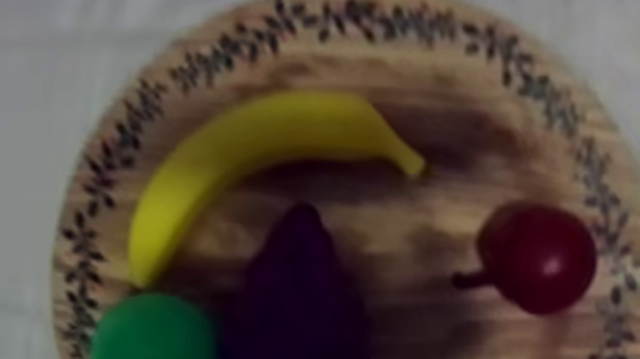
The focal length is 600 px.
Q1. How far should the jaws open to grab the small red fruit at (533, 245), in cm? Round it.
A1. 4 cm

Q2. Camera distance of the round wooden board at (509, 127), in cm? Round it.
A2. 27 cm

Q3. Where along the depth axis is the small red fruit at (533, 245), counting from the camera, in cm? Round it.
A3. 24 cm

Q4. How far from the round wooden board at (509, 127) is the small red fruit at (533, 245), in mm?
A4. 68 mm

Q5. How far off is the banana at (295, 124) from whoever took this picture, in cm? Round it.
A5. 25 cm

